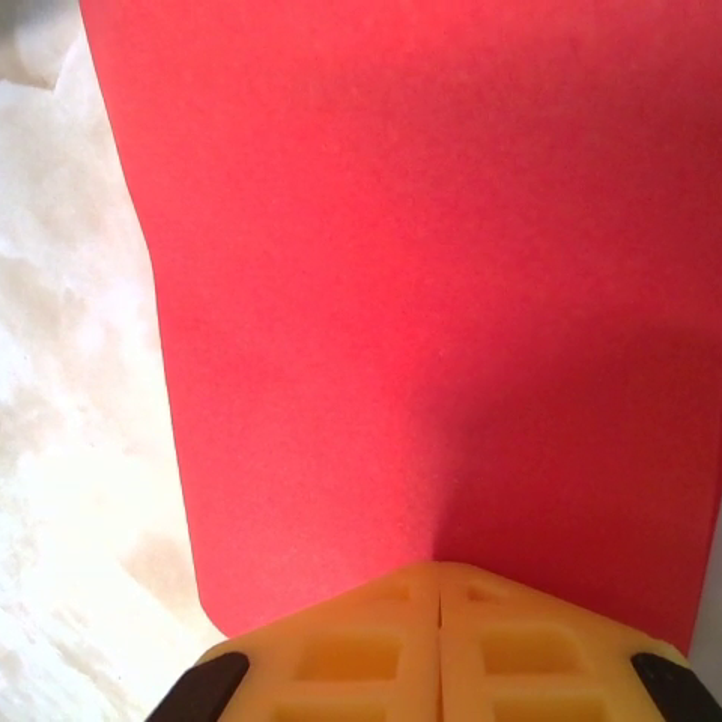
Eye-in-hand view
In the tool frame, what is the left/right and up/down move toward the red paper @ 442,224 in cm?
0 centimeters to the left and 6 centimeters up to line up with the red paper @ 442,224.
